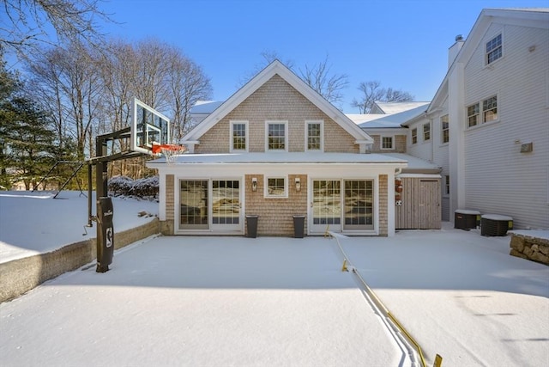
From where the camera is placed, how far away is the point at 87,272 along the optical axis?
579 cm

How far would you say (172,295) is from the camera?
15.1 ft

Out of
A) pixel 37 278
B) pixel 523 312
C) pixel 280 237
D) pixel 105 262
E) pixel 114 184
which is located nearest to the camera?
pixel 523 312

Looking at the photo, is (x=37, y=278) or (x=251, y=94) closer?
(x=37, y=278)

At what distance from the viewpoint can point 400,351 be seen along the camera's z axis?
3.06m

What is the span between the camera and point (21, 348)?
3068 mm

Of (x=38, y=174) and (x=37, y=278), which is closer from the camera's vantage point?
(x=37, y=278)

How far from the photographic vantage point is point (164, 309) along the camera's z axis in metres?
4.05

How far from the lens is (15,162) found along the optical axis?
705 inches

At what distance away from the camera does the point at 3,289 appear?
4.18 meters

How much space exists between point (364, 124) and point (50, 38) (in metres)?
15.6

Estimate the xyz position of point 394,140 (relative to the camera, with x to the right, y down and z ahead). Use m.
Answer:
(7.76, -2.78, 17.73)

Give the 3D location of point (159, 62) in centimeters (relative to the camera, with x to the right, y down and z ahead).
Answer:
(-1059, -1119, 2530)

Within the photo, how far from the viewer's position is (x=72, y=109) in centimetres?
2286

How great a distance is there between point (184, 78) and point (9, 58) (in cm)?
2263

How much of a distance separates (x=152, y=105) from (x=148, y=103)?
0.32m

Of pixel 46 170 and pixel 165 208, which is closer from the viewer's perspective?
pixel 165 208

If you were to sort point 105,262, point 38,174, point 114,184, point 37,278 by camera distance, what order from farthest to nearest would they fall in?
point 38,174 > point 114,184 > point 105,262 > point 37,278

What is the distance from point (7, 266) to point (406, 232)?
1176cm

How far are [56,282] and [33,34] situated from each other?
5.47 m

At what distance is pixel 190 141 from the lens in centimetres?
1173

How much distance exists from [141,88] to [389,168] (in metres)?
23.0

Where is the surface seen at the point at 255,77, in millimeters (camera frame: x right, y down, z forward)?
(-830, -4536, 11758)
